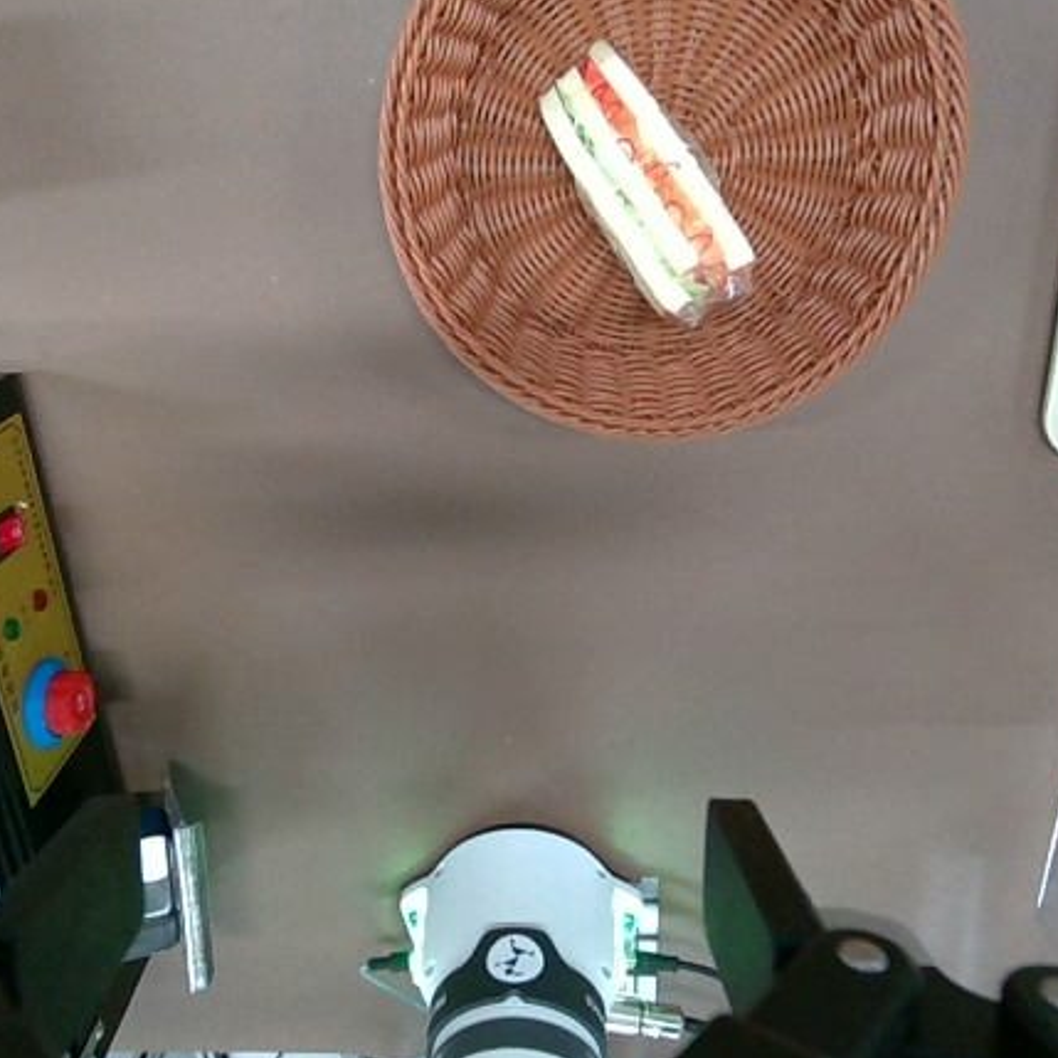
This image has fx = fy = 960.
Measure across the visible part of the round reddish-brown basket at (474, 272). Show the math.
Actual size ≈ 29.1 cm
Opposite edges: (381, 170), (963, 170)
Apparent size = 963 - 381 = 582 px
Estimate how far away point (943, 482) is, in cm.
59.7
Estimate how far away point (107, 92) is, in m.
0.531
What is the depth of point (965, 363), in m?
0.567
